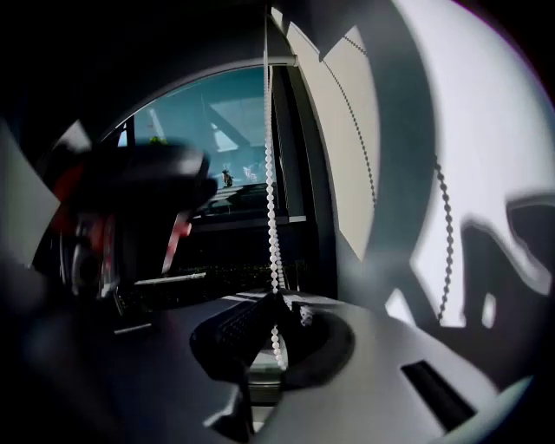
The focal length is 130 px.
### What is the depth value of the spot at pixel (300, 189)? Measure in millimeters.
roughly 240 millimeters

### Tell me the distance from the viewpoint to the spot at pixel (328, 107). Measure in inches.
roughly 6.4 inches

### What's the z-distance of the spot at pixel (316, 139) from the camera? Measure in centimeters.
roughly 21.7 centimeters

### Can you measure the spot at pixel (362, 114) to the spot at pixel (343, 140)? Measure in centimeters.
roughly 4.7 centimeters

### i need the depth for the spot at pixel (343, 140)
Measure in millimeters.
roughly 148 millimeters

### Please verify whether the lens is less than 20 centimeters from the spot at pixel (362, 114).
yep

